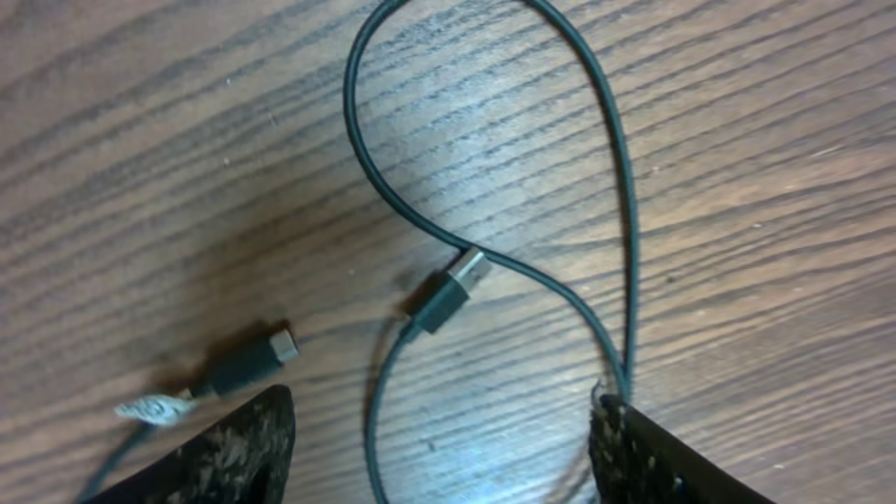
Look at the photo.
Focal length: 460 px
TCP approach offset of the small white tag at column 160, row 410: 3.4 cm.
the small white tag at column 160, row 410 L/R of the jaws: Left.
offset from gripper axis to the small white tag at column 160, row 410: 8.9 cm to the left / 3.4 cm down.
